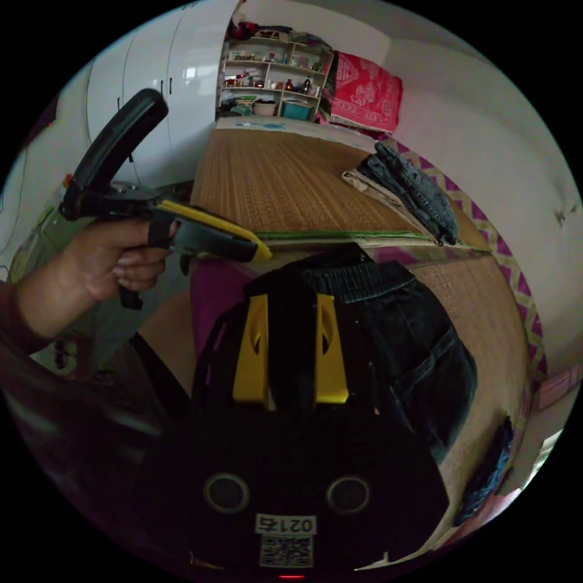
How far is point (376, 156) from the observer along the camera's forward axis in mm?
438

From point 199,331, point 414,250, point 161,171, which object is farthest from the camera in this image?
point 161,171

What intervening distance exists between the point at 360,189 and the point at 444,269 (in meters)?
0.379

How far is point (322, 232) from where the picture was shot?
1.119 feet

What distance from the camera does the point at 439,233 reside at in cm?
42.5

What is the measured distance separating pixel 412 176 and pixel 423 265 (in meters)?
0.324

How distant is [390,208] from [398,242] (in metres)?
0.162

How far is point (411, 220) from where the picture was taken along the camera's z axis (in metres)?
0.457

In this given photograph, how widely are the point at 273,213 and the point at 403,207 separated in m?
0.442

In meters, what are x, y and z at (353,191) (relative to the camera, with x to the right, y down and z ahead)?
(0.194, -0.341, 0.480)

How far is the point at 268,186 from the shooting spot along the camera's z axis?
15.78 inches

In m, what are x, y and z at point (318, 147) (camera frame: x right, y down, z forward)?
(0.133, -0.786, 0.704)

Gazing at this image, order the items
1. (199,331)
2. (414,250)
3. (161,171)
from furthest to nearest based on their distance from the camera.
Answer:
(161,171), (414,250), (199,331)

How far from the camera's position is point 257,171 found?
441 millimetres

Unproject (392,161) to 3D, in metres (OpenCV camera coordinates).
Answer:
(0.323, -0.443, 0.403)

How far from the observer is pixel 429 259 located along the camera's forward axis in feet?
1.362

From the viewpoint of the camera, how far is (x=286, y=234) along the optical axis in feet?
1.034

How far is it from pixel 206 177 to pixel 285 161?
293 millimetres

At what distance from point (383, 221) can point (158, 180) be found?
7.844ft

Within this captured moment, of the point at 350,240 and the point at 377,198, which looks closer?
the point at 350,240

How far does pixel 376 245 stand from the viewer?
38.0 cm

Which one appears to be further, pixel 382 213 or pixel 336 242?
pixel 382 213
